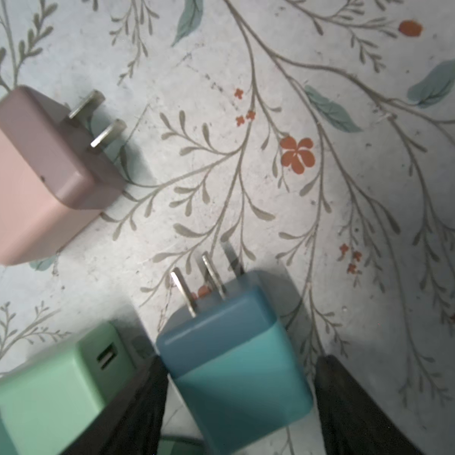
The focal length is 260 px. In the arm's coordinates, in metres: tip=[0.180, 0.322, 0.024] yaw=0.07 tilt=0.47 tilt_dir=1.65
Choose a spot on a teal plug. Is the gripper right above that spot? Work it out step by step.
Teal plug: pixel (228, 356)
Spot straight below the gripper: (247, 369)
Error right in the image ≈ -0.006 m
Error up in the image ≈ 0.010 m
Image right, in the arm's axes = (cos(yaw), sin(yaw)) = (cos(0.07), sin(0.07)) = (0.998, 0.070)
Image up, in the arm's axes = (-sin(yaw), cos(yaw)) = (-0.070, 0.998)
Move = error right · image right + error up · image up = -0.006 · (0.998, 0.070) + 0.010 · (-0.070, 0.998) = (-0.007, 0.010) m
New position = tip + move = (0.180, 0.322) + (-0.007, 0.010) = (0.173, 0.332) m
Distance to move = √((-0.007)² + 0.010²) = 0.012 m
Lined up (within 0.02 m)? 0.012 < 0.02, so yes
